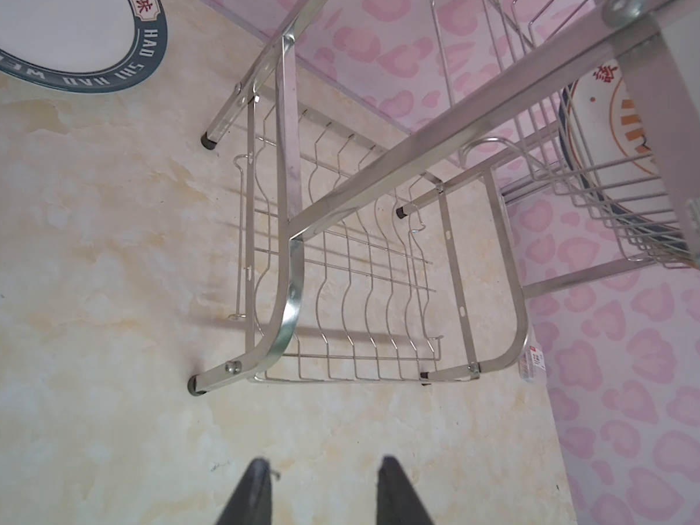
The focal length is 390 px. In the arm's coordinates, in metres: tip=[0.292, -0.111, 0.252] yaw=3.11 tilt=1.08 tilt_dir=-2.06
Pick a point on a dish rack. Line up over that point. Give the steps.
Dish rack: pixel (555, 41)
Going straight down, the gripper lands at: (86, 470)
Gap right in the image ≈ 0.045 m
Gap up in the image ≈ 0.118 m
Image right, in the arm's axes = (cos(yaw), sin(yaw)) = (cos(3.11), sin(3.11)) = (-1.000, 0.032)
Image up, in the arm's axes = (-sin(yaw), cos(yaw)) = (-0.032, -1.000)
Move = gap right × image right + gap up × image up = 0.045 × (-1.000, 0.032) + 0.118 × (-0.032, -1.000) = (-0.049, -0.117) m
New position = tip + move = (0.292, -0.111) + (-0.049, -0.117) = (0.243, -0.228) m
Distance to move = √((-0.049)² + (-0.117)²) = 0.127 m
Already lined up (within 0.02 m)? 0.127 ≥ 0.02, so no
